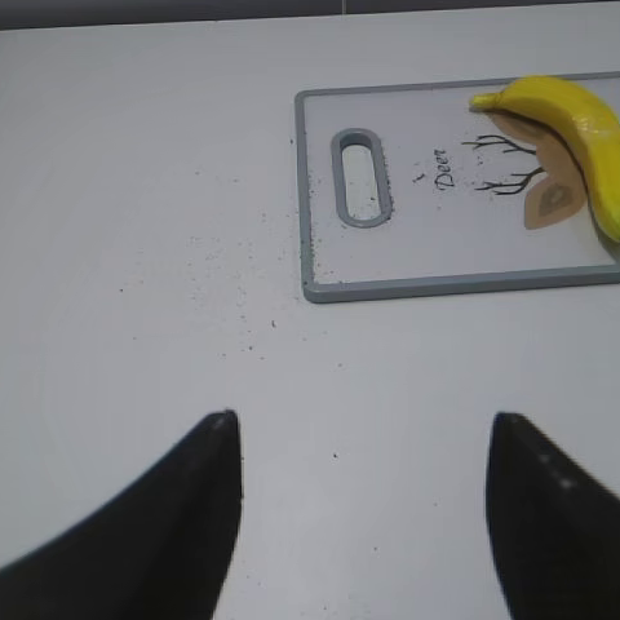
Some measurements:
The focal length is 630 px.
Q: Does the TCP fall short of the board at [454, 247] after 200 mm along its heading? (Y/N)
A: Y
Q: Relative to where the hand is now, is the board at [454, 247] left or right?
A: Hmm, right.
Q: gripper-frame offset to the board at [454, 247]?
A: Shift 67 mm right, 53 mm down and 326 mm forward.
